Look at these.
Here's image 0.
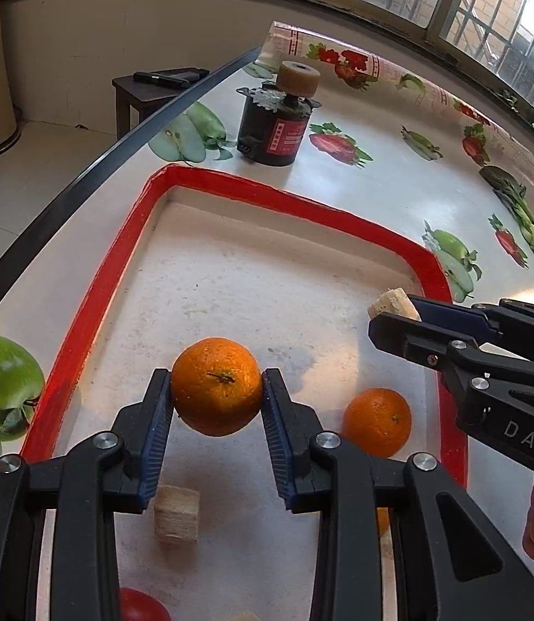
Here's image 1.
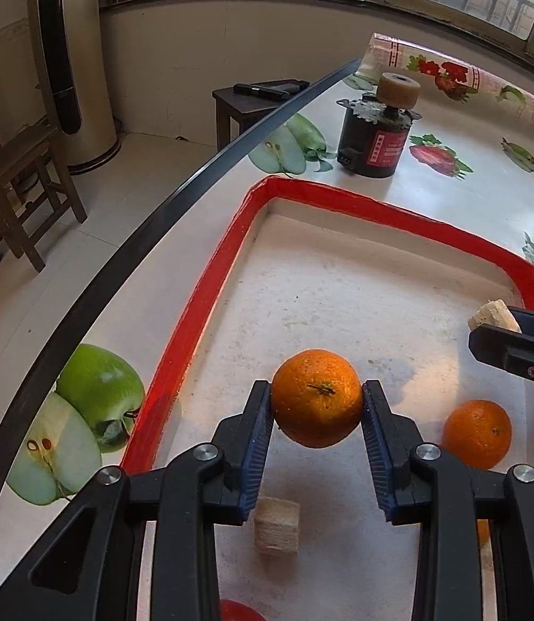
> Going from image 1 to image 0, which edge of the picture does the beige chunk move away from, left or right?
right
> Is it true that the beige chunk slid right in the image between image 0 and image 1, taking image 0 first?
yes
